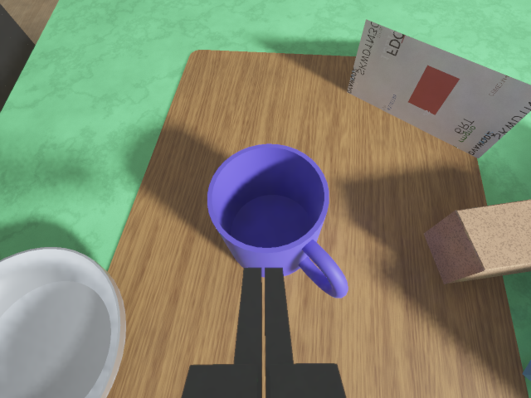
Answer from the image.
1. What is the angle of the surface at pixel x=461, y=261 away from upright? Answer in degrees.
0
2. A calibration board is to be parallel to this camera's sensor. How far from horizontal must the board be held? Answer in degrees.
26
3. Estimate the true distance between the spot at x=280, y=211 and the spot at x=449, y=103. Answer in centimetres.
17.6
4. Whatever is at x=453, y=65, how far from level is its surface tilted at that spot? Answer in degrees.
90
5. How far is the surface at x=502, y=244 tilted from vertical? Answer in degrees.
90
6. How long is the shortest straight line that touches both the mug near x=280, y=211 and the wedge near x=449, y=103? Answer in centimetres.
14.1
